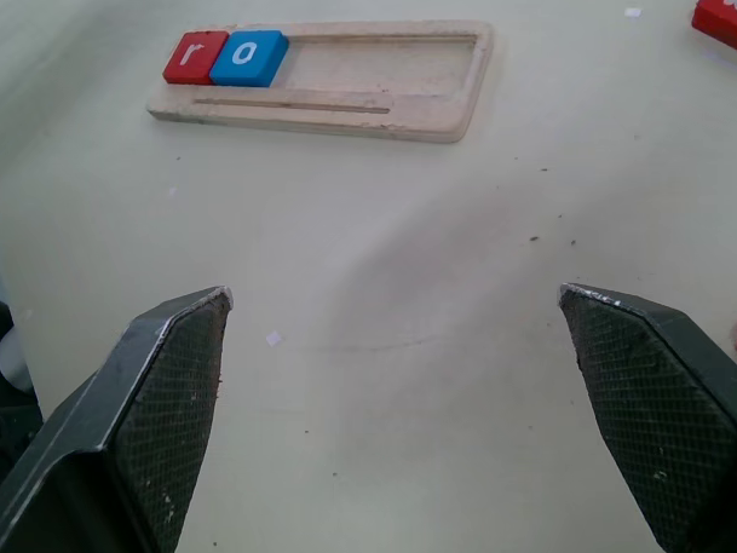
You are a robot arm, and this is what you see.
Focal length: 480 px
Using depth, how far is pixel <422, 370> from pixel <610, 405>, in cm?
Around 7.1 centimeters
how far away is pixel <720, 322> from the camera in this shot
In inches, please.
Around 5.2 inches
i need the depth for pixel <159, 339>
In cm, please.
Around 7.0 centimeters
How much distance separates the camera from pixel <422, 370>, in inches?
Around 5.9 inches
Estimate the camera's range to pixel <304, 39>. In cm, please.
Around 23.5 centimeters
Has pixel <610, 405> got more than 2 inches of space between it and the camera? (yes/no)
Yes
